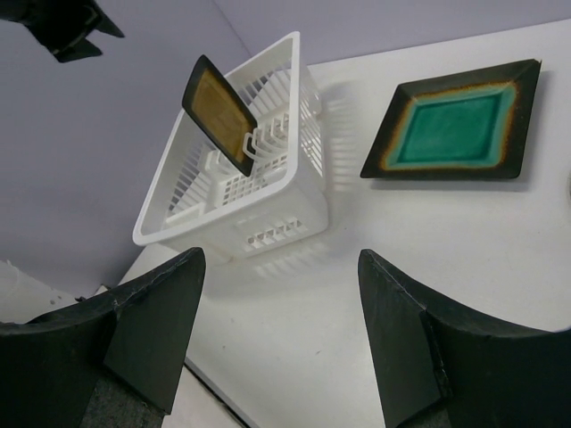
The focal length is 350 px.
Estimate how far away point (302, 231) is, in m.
0.509
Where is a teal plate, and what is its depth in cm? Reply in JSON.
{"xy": [455, 127], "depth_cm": 49.4}
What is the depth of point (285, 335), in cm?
46.6
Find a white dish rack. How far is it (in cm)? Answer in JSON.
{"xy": [202, 204], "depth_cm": 57.6}
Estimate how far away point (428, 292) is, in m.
0.096
